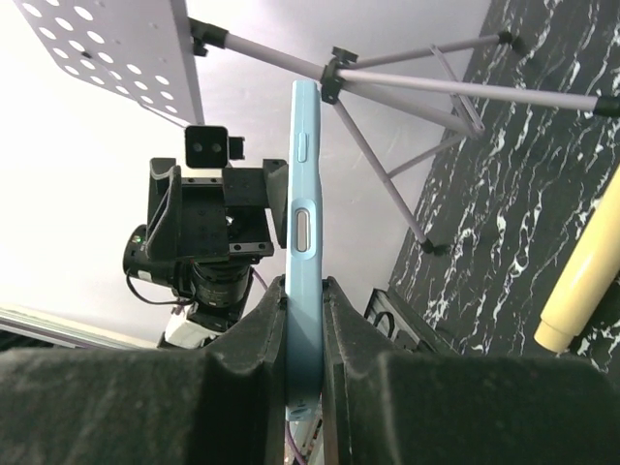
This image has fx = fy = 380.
**Question:** What's the 3D distance pixel (509, 232) to pixel (181, 99) (cm)? Format: JSON
**Answer:** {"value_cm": 50.6}

**Question:** farther from camera: pixel (509, 232) than pixel (347, 229)? Format: JSON
**Answer:** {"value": false}

**Question:** Pixel (217, 141) — depth (cm)? Format: JSON
**Answer:** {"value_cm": 36.9}

**Question:** For the log: distance between pixel (209, 201) and pixel (222, 24) (cm)? Format: JSON
**Answer:** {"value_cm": 60.9}

**Question:** Which sits closer to the camera, pixel (222, 24) or pixel (534, 218), in this frame? Format: JSON
**Answer:** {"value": "pixel (534, 218)"}

**Question:** Please report the distance between the lens and pixel (209, 201). (in cm) Format: JSON
**Answer:** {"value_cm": 32.4}

**Question:** Find the depth of pixel (181, 99). (in cm) Format: JSON
**Answer:** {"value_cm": 58.9}

**Question:** Could you work out the distance between pixel (534, 218) and pixel (217, 141) (cm)? Format: JSON
**Answer:** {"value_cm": 35.3}

